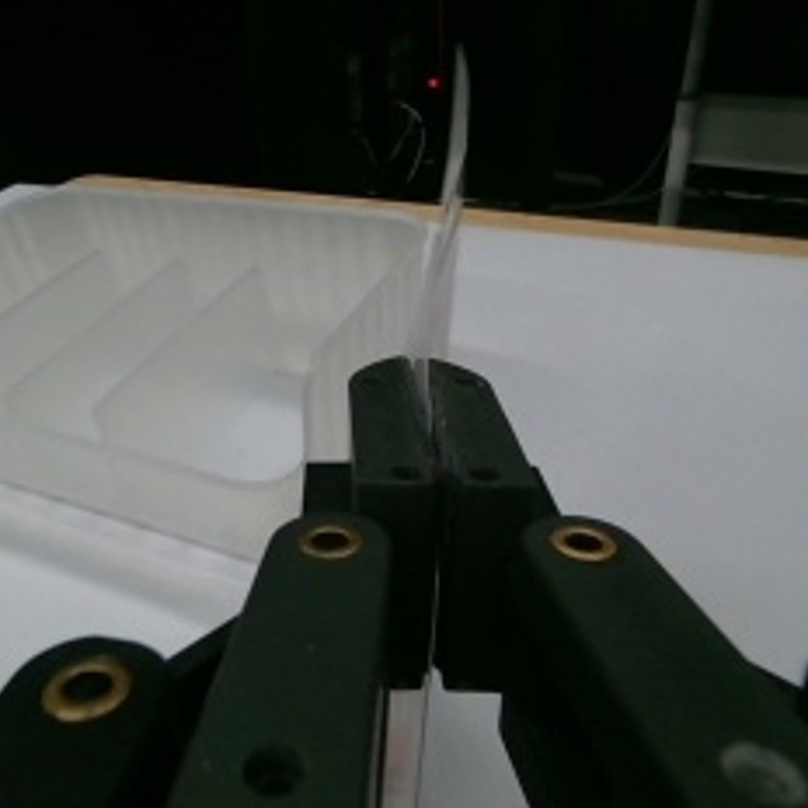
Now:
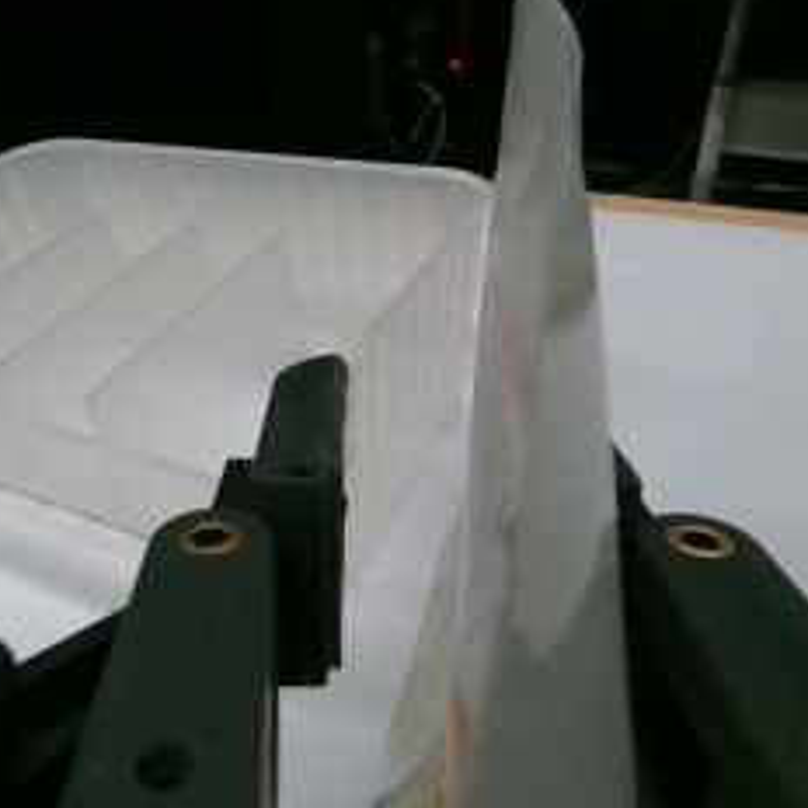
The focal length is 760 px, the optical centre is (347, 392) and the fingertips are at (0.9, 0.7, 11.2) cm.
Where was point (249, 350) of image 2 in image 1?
[229, 365]
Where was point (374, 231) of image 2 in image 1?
[334, 263]
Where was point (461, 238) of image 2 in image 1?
[403, 269]
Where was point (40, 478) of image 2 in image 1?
[54, 480]
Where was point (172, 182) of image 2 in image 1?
[161, 223]
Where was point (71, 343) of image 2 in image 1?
[79, 364]
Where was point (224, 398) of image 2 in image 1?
[211, 407]
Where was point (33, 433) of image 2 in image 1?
[49, 440]
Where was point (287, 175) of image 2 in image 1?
[260, 216]
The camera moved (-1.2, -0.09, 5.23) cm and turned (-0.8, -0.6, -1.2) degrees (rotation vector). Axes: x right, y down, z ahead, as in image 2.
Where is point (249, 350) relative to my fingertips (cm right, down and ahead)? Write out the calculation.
Match in image 1: (229, 365)
Lens distortion: small, but there's too little parallax to triangulate reliably
Depth ~ 31.8 cm
Right of the camera = (x - centre x) * depth / focal length = (249 - 347) * 31.8 / 760 = -4.1 cm
Down from the camera = (y - centre y) * depth / focal length = (350 - 392) * 31.8 / 760 = -1.8 cm
Offset = (right, down, depth) - fingertips = (-4.1, -1.8, 31.8) - (0.9, 0.7, 11.2) = (-5.0, -2.5, 20.6) cm
If I closed now, would that point be between the fingertips? no
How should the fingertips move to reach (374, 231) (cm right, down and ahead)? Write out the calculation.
Match in image 1: (334, 263)
Lens distortion: small
With the camera's turn undone = (334, 263) rotated by (0.8, 0.6, 1.2) degrees = (345, 252)
Disparity in x = 345 - 374 = -29 px
Pixels from centre = 345 - 347 = -2 px
Depth = (focal length * move right - pixels from centre * move ahead) / disparity = (760 * (-1.2) - (-2) * 5.23) / (-29) = (-912 - (-10.46)) / (-29) = -901.54 / (-29) = 31.1 cm
Right of the camera = (x - centre x) * depth / focal length = (374 - 347) * 31.1 / 760 = 1.1 cm
Down from the camera = (y - centre y) * depth / focal length = (231 - 392) * 31.1 / 760 = -6.6 cm
Offset = (right, down, depth) - fingertips = (1.1, -6.6, 31.1) - (0.9, 0.7, 11.2) = (0.2, -7.3, 19.9) cm
If I closed now, would that point be between the fingertips? no
